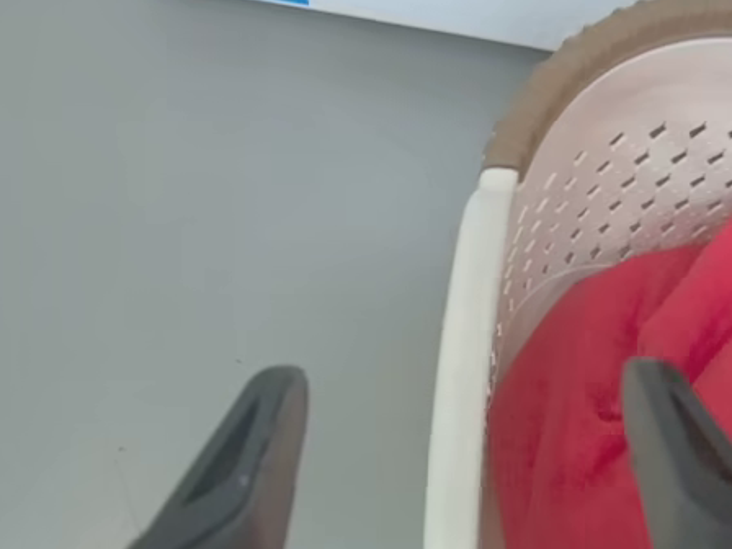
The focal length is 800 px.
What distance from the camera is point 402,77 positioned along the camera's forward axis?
1.090 feet

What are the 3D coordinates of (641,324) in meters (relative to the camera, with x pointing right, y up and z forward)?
(0.085, -0.016, 0.237)

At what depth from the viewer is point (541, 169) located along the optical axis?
0.199 meters

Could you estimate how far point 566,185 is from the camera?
222mm

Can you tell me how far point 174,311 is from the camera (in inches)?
12.55

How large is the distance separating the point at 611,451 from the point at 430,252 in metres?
0.116

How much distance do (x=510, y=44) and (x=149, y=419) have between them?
0.208m

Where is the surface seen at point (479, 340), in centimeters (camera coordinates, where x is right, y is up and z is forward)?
(2.1, -1.2, 14.6)

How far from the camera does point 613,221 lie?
249 mm

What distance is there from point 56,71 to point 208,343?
0.447ft

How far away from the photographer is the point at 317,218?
0.322 metres

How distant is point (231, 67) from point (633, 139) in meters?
0.185

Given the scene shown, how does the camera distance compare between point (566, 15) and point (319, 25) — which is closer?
point (566, 15)

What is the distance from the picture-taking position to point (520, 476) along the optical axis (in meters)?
0.240

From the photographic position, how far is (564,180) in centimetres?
21.9

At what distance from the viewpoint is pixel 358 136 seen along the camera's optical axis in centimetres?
32.8

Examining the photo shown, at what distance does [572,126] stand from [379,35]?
0.159 metres

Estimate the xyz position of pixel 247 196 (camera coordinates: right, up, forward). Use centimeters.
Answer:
(-4.7, 3.1, 32.7)

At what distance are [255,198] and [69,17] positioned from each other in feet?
0.387
